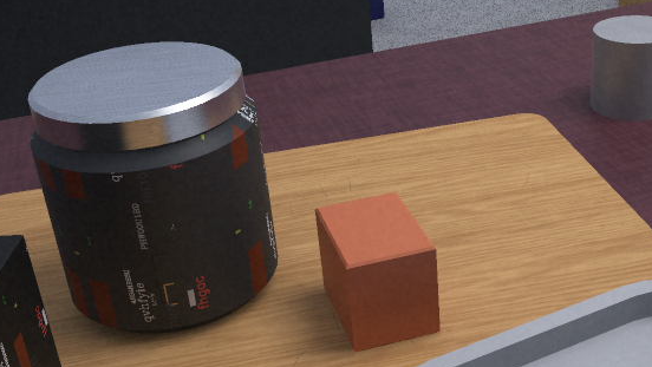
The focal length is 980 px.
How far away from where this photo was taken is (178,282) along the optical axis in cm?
38.3

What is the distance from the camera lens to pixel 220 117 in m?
0.37

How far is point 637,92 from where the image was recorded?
52.9cm

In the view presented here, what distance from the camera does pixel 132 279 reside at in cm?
38.1

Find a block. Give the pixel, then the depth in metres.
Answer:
(378, 270), 0.360 metres

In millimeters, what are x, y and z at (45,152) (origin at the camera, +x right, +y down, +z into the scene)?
(-105, -11, 376)

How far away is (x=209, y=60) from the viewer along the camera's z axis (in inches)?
15.68

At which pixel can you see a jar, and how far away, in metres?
[155,184], 0.363 metres

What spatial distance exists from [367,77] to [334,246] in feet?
0.92

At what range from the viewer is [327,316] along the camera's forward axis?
398mm

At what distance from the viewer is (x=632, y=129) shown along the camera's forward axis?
0.53 meters

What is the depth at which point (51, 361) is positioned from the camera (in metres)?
0.34

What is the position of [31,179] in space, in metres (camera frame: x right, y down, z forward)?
(-0.159, -0.002, 0.542)

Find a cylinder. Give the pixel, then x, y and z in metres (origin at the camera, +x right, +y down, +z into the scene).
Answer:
(634, 67), at (0.168, -0.063, 0.523)
